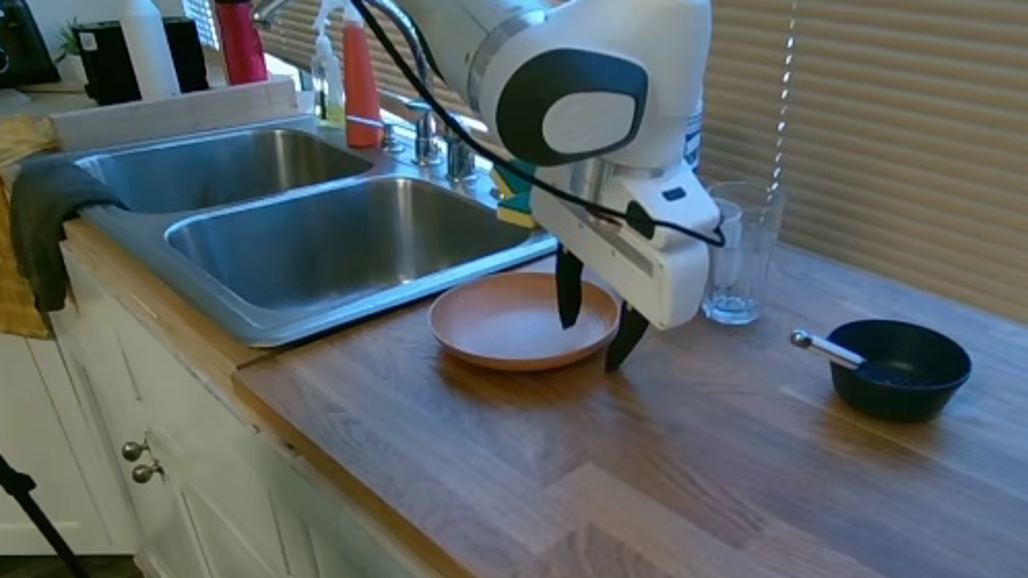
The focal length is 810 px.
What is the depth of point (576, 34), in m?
0.520
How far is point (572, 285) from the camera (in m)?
0.770
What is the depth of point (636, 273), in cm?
66.5
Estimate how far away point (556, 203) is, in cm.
72.4
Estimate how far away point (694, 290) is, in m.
0.646
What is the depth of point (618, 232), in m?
0.671
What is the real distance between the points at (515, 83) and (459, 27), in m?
0.084
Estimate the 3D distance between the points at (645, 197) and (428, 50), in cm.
19.2
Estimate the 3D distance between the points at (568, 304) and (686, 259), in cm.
18.4
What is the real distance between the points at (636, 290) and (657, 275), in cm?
3.2
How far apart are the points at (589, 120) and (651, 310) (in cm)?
18.0
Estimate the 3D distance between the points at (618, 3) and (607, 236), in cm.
19.9
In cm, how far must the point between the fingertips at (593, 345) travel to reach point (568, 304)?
4.6
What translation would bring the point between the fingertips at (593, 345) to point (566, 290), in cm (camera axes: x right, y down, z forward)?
-2.6, -5.2, -1.5
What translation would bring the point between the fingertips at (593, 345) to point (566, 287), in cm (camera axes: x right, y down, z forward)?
-2.5, -5.4, -1.7
